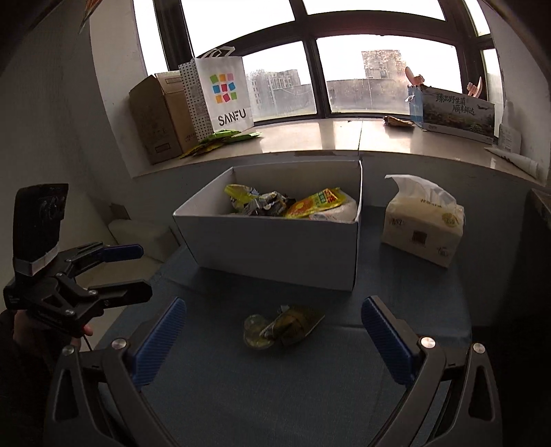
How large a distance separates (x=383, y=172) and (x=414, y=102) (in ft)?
1.554

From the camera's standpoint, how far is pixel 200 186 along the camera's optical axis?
2.072 feet

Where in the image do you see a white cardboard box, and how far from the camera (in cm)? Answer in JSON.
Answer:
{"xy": [276, 248], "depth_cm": 28.3}

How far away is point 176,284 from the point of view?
371 mm

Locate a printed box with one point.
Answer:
[455, 113]

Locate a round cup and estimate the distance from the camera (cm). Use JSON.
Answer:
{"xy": [282, 327], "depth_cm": 22.9}

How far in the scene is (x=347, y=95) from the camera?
747mm

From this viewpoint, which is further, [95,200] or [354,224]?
[95,200]

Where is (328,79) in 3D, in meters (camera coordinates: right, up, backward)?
(0.254, 0.709, -0.729)

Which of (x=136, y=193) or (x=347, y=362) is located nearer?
(x=347, y=362)

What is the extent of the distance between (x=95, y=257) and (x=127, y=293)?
0.106m

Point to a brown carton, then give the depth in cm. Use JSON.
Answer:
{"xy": [158, 120], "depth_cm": 69.2}

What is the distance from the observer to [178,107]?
684mm

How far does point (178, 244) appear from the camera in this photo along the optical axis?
0.933 meters

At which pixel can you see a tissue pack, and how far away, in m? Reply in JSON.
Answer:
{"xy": [424, 224], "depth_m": 0.258}

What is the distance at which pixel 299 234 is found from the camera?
0.827 feet

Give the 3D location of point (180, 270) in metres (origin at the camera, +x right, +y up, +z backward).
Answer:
(-0.187, -0.066, -0.404)

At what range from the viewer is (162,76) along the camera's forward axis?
22.67 inches

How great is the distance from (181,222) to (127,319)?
0.221 metres

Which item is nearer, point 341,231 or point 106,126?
point 341,231

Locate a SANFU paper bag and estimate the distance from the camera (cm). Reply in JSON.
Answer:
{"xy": [224, 93], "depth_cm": 76.2}

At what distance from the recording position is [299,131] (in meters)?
0.637

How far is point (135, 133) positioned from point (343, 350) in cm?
108.5
